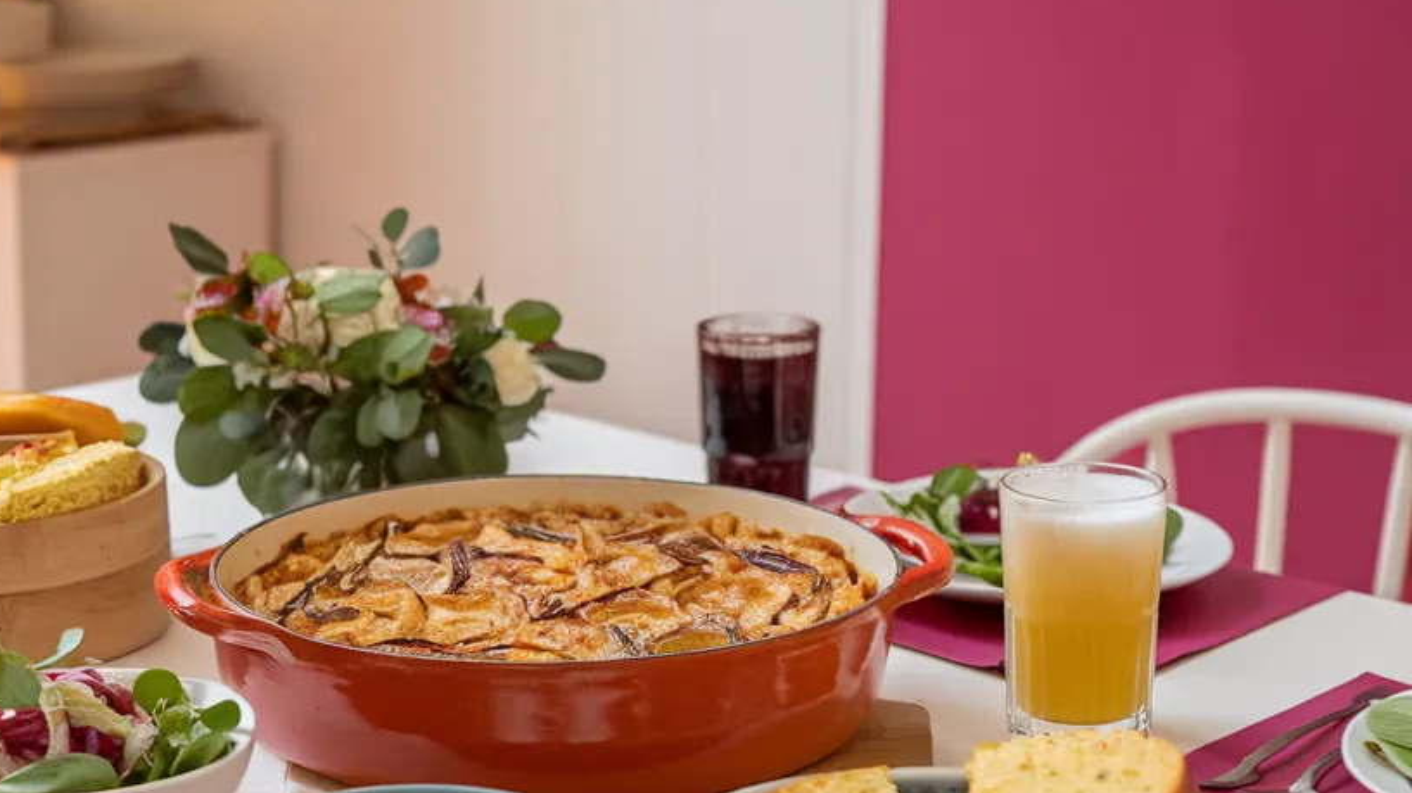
Measure the straight-line distance from the magenta placemat at (1177,633) to the flower arrangement at (349,372). Give it in m. Use a full sentence.
Measured in 3D, the distance from the magenta placemat at (1177,633) to the flower arrangement at (349,372) is 0.43 metres.
Quick question, how long is the flower arrangement? Give it in m. Use a full sentence.
The longest visible dimension of the flower arrangement is 0.23 metres.
From the camera, how far is the magenta placemat at (1177,633)? Give it in m. Use a full sentence.
Measured from the camera, the magenta placemat at (1177,633) is 1.61 metres away.
